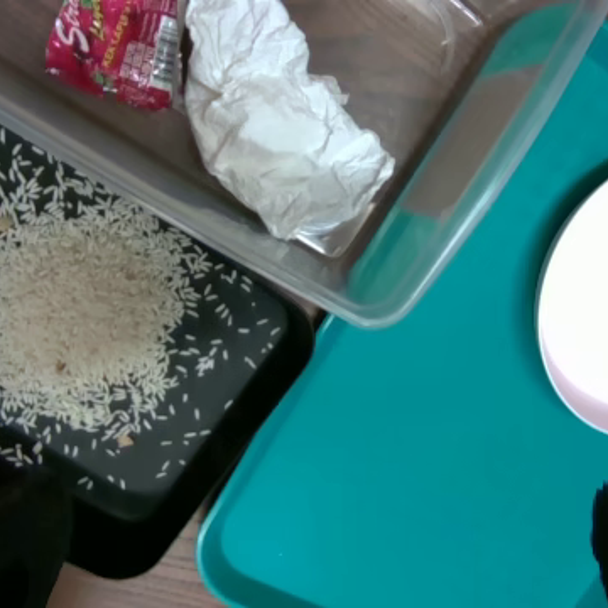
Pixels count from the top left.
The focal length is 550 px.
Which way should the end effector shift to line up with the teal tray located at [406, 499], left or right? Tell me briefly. For the teal tray, it's right.
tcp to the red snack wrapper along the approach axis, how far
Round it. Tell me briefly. 22 cm in the pointing direction.
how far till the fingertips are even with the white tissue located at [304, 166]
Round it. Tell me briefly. About 19 cm.
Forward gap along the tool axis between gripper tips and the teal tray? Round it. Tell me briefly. About 20 cm.
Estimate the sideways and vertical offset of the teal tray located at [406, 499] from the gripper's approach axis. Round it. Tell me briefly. Go 5 cm right and 20 cm down.
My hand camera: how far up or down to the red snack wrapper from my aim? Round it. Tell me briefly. 7 cm up relative to the gripper axis.
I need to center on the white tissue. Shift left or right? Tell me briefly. Left, as far as I can tell.
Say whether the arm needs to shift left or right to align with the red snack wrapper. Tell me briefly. Left, that's it.
